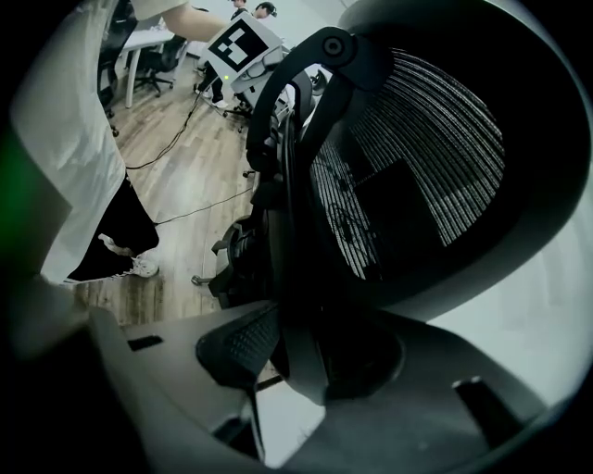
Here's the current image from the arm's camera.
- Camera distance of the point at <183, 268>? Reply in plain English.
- The distance between the lens and the point at <183, 268> is 29.9 inches.
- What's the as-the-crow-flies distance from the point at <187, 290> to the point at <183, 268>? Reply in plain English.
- The point at <183, 268> lies at a distance from the point at <187, 290> of about 5.8 inches.
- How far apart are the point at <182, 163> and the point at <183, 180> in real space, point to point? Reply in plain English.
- The point at <182, 163> and the point at <183, 180> sit about 8.1 inches from each other.
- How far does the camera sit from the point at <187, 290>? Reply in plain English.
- Judging by eye, the point at <187, 290> is 28.6 inches from the camera.
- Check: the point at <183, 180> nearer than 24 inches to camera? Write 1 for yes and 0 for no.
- 0
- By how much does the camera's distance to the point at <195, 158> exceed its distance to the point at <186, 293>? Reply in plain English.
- The distance from the camera to the point at <195, 158> exceeds that to the point at <186, 293> by 12.8 inches.
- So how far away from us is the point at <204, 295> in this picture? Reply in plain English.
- The picture puts the point at <204, 295> at a depth of 30.9 inches.
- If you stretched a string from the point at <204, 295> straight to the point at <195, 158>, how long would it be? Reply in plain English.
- The Euclidean distance from the point at <204, 295> to the point at <195, 158> measures 47.4 inches.
